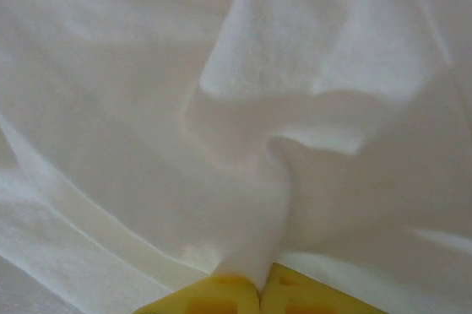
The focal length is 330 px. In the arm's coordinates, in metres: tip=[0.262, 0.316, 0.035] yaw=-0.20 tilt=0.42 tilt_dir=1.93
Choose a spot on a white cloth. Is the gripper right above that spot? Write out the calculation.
White cloth: pixel (203, 116)
Spot straight below the gripper: (268, 268)
Gap right in the picture ≈ -0.019 m
Gap up in the picture ≈ 0.046 m
Picture right, in the arm's axes = (cos(yaw), sin(yaw)) = (cos(-0.20), sin(-0.20)) = (0.980, -0.199)
Picture up, in the arm's axes = (-sin(yaw), cos(yaw)) = (0.199, 0.980)
Move = gap right × picture right + gap up × picture up = -0.019 × (0.980, -0.199) + 0.046 × (0.199, 0.980) = (-0.009, 0.049) m
Target = tip + move = (0.262, 0.316) + (-0.009, 0.049) = (0.253, 0.365) m
Distance to move = √((-0.009)² + 0.049²) = 0.050 m
Lined up (within 0.02 m)? 0.050 ≥ 0.02, so no
